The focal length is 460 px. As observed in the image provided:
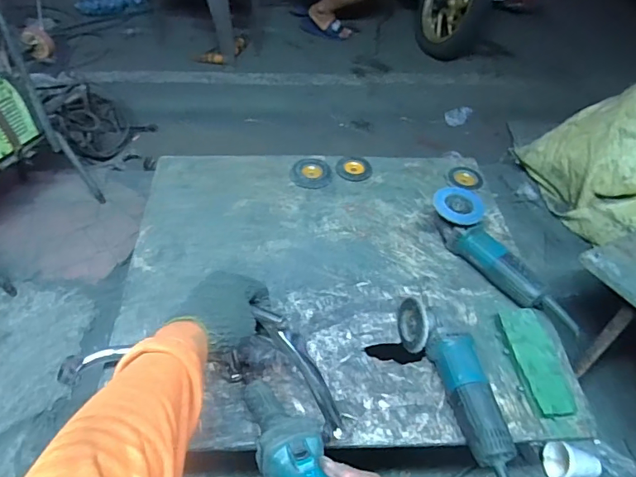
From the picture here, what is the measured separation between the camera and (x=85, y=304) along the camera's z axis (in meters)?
1.198

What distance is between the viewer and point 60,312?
118.2 cm

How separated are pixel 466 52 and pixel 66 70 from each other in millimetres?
1893

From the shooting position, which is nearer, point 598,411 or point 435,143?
point 598,411

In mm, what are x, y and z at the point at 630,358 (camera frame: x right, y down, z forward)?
(782, 300, 1209)

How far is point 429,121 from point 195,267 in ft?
5.051

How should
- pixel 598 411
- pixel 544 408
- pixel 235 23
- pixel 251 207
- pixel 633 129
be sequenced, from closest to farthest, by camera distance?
pixel 544 408
pixel 251 207
pixel 598 411
pixel 633 129
pixel 235 23

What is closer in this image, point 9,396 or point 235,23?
point 9,396

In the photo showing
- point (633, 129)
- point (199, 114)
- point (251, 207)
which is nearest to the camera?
point (251, 207)

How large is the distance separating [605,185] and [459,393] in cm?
96.3

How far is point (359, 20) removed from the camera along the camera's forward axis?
243.1 centimetres

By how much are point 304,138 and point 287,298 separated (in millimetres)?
1282

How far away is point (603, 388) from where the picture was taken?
1.170m

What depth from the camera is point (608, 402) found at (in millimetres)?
1149

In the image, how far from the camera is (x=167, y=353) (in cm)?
43.6

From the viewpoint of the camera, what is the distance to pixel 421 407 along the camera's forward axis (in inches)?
28.99

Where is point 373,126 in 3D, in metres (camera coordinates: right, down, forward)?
(0.239, -0.484, 2.013)

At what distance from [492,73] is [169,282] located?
6.584 feet

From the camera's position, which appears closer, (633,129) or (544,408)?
(544,408)

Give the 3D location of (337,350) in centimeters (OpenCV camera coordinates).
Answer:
(3.1, 18.9, 78.7)

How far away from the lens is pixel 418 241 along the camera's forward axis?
953mm

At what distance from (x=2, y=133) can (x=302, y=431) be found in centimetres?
106.8

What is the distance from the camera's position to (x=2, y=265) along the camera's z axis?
1254 mm
